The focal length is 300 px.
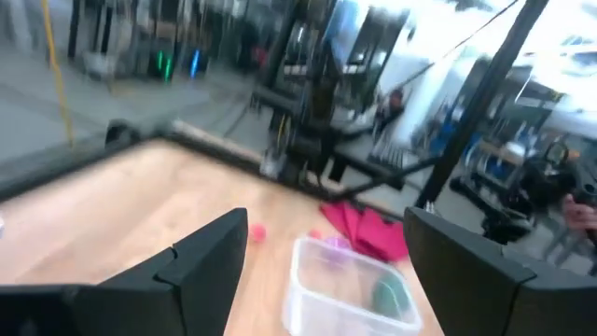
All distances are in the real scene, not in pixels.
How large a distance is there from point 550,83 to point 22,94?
4.55 metres

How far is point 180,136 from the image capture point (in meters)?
0.80

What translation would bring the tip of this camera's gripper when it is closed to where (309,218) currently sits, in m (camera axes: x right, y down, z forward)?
(0.009, 0.089, 0.576)

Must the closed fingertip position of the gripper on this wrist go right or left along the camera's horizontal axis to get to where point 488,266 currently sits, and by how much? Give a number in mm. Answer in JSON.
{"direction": "right", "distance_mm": 31}

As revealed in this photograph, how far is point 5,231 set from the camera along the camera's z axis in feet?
1.21

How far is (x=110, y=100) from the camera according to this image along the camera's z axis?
2991mm

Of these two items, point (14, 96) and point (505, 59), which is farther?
point (14, 96)

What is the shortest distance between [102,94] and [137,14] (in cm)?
109.0

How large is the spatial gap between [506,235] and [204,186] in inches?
31.42

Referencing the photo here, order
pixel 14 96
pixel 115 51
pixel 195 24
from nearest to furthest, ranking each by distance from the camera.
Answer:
pixel 14 96 → pixel 115 51 → pixel 195 24

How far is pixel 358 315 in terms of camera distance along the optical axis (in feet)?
1.17

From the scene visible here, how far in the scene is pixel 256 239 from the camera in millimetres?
542

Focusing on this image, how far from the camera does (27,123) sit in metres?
2.11

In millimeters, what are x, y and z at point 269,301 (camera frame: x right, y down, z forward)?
(-44, 183, 421)

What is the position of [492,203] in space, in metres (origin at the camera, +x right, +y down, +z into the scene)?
(0.543, 0.093, 0.847)

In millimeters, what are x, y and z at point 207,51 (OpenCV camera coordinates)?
(-1314, -1677, 4231)

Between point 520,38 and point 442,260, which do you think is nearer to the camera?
point 442,260

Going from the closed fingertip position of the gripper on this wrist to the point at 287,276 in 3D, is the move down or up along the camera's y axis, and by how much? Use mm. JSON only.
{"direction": "down", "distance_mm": 150}

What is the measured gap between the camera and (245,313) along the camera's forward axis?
1.280ft

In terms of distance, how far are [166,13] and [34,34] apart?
54.41 inches

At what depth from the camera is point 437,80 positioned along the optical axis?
3101 millimetres

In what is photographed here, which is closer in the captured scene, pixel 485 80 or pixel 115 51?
pixel 485 80

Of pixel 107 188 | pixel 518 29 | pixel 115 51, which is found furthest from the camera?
pixel 115 51

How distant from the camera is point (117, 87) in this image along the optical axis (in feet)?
10.86

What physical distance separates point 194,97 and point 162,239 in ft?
12.19

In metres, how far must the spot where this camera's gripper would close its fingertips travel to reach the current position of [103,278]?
0.37

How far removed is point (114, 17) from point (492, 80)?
3938 mm
